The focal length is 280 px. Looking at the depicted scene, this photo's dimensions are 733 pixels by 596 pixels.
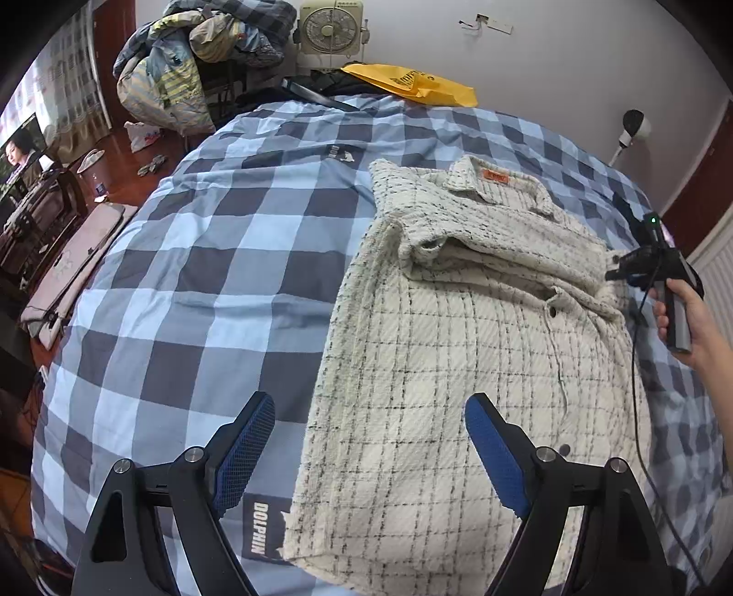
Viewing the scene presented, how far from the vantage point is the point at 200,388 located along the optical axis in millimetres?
255

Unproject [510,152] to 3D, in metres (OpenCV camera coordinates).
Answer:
(0.351, -0.417, 0.565)

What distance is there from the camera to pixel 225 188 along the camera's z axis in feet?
1.330

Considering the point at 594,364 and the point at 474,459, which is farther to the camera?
the point at 594,364

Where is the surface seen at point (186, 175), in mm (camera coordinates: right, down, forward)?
(-371, -282, 422)

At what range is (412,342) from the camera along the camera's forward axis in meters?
0.292

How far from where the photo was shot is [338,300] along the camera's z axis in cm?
30.3

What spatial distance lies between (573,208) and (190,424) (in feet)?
2.600

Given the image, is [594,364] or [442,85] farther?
[442,85]

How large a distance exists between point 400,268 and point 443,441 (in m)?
0.200

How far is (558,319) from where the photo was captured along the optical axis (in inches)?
12.69

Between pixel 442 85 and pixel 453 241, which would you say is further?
pixel 442 85

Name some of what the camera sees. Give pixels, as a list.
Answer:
- thin black cable (634, 394)
- small green light (652, 220)

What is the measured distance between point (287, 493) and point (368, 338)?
17.5cm

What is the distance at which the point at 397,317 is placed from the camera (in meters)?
0.303

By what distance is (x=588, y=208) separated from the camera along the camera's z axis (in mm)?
505

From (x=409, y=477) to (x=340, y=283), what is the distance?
226 mm

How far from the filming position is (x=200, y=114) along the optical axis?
85.2cm
